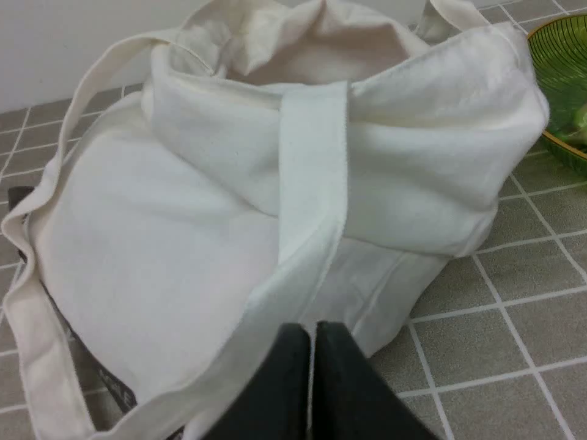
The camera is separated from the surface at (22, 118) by 576 mm.
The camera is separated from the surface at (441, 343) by 280 mm.
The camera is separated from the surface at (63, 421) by 279 mm.
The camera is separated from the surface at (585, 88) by 419 mm.
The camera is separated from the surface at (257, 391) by 86 mm.
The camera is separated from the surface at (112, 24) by 532 mm.
